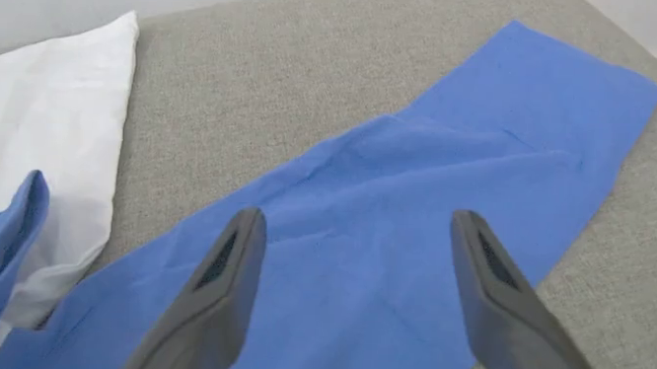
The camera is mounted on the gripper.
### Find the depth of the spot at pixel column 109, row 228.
8.8 in.

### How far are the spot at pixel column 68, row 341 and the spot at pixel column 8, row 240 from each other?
1.8 in.

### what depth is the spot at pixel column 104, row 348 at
7.3 in.

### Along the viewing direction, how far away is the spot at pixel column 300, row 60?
12.0 in.

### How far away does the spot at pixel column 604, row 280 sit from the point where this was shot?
7.5 in.

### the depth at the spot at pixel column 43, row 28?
20.3 in.

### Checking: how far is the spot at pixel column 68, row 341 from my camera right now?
7.4 in.

